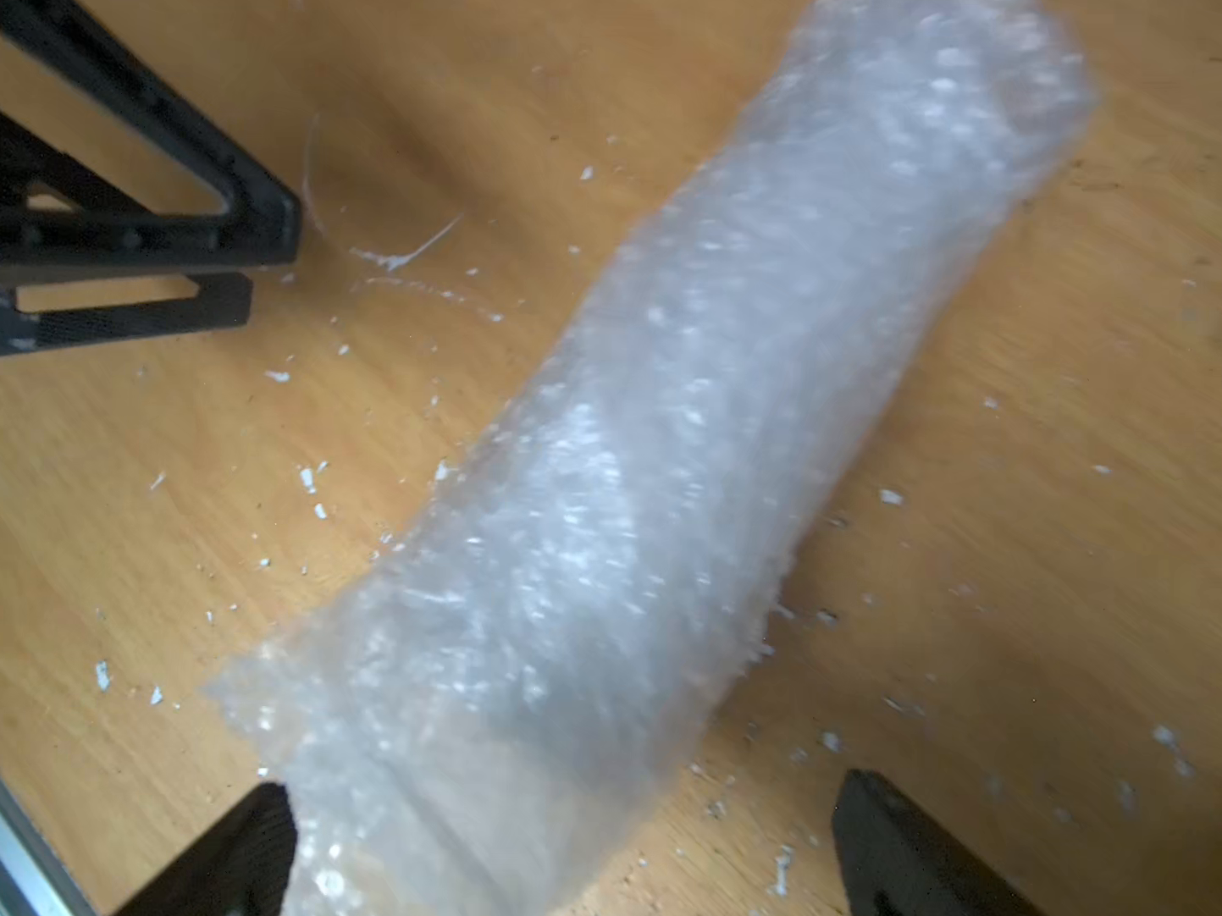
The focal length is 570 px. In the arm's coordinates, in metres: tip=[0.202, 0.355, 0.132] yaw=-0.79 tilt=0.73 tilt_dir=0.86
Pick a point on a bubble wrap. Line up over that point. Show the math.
Bubble wrap: at (474, 717)
Where the gripper would land: (565, 766)
Offset right in the picture ~ -0.021 m
Offset up in the picture ~ 0.011 m
Picture right, in the arm's axes = (cos(yaw), sin(yaw)) = (cos(-0.79), sin(-0.79)) = (0.704, -0.710)
Picture up, in the arm's axes = (-sin(yaw), cos(yaw)) = (0.710, 0.704)
Move = offset right * picture right + offset up * picture up = -0.021 * (0.704, -0.710) + 0.011 * (0.710, 0.704) = (-0.007, 0.023) m
Target = tip + move = (0.202, 0.355) + (-0.007, 0.023) = (0.195, 0.378) m
Distance to move = sqrt((-0.007)**2 + 0.023**2) = 0.024 m
Lined up before moving (within 0.02 m)? 0.024 >= 0.02, so no
